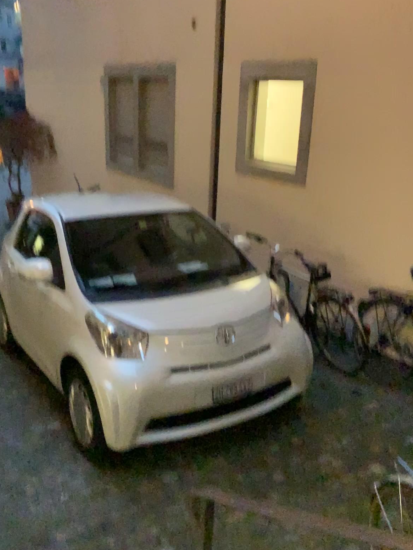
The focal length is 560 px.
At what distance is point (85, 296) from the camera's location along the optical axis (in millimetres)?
3673

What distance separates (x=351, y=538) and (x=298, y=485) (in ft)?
2.62

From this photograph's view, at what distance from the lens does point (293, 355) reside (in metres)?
3.99

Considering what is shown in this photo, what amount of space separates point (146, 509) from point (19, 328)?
1920 millimetres

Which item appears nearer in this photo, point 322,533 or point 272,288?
point 322,533

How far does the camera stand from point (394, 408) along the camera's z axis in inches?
166

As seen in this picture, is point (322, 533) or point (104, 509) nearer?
point (322, 533)

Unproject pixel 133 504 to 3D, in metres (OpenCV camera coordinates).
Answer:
(-0.41, 1.28, 3.17)

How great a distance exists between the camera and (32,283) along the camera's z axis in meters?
3.77

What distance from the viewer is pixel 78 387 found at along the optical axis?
3591 millimetres

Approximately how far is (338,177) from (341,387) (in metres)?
1.82

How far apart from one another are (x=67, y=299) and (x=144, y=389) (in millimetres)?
777

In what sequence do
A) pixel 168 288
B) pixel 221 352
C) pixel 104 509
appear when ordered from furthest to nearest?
1. pixel 168 288
2. pixel 221 352
3. pixel 104 509

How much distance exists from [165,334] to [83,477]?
98cm

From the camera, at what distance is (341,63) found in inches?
192

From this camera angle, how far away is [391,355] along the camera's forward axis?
4691 mm

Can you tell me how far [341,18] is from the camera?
4750 millimetres

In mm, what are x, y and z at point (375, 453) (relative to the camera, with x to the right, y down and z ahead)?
(1105, 1168, 3745)

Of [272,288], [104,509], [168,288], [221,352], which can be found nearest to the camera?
[104,509]

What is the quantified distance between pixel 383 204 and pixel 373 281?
0.67 metres

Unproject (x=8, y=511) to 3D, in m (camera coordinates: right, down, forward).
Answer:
(-1.07, 1.28, 3.05)

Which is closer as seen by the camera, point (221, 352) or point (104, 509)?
point (104, 509)

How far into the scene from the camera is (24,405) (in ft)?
13.7
